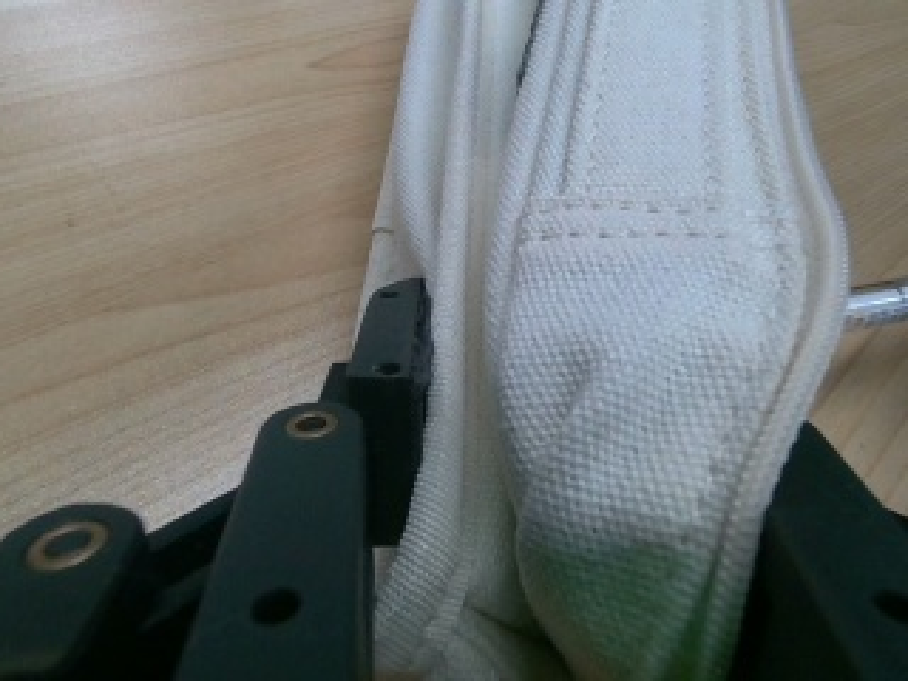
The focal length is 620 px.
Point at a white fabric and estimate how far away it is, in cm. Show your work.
Position in the image: (608, 211)
Opposite edges: (435, 339), (835, 339)
Apparent span = 835 - 435 = 400 px
Actual span ≈ 5.4 cm
Distance from the camera = focal length × actual span / apparent span = 620 × 5.4 / 400 = 8.4 cm
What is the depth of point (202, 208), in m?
0.151
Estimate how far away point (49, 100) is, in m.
0.156
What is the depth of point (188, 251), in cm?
14.4
